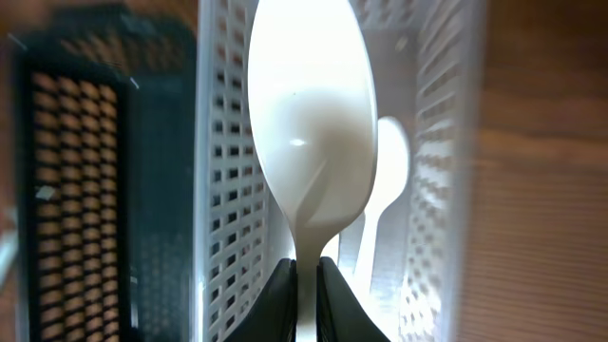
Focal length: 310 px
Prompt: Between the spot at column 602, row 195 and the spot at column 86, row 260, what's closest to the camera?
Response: The spot at column 602, row 195

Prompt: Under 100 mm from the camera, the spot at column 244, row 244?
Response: No

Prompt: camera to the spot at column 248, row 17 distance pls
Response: 186 mm

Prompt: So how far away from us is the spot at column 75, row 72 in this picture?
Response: 207 mm

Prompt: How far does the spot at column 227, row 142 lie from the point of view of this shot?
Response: 177 mm

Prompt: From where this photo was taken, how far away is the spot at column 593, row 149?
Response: 190 mm

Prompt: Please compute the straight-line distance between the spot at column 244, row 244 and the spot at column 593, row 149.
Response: 230 mm

